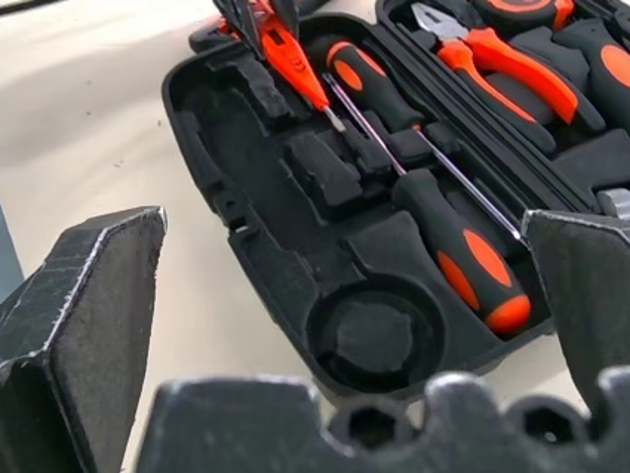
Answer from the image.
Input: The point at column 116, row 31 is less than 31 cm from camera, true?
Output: nope
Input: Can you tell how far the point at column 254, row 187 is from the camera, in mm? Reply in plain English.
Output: Measured from the camera, the point at column 254, row 187 is 315 mm away.
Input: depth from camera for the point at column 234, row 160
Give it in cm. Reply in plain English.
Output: The point at column 234, row 160 is at a depth of 32.7 cm.
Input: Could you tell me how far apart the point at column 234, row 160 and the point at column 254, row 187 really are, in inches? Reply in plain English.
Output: The distance separating the point at column 234, row 160 and the point at column 254, row 187 is roughly 0.9 in.
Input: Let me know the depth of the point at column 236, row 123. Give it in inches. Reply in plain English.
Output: Measured from the camera, the point at column 236, row 123 is 13.7 in away.
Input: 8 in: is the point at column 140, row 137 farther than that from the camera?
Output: yep
